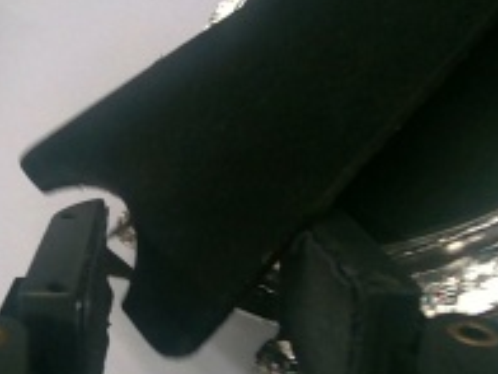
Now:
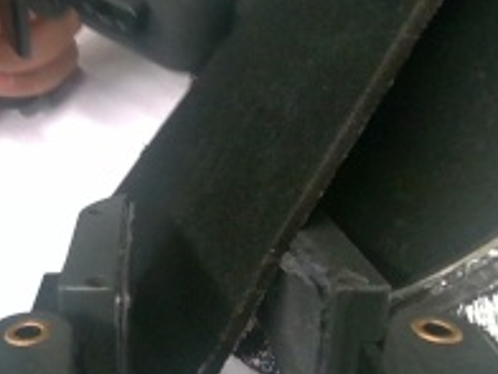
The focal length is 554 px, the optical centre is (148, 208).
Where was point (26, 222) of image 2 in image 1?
out of view
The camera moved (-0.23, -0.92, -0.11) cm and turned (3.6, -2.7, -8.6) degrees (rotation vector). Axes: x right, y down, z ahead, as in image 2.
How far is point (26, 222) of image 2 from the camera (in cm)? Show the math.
In image 1: out of view, so can't triangulate
Depth by eye ≈ 21.0 cm
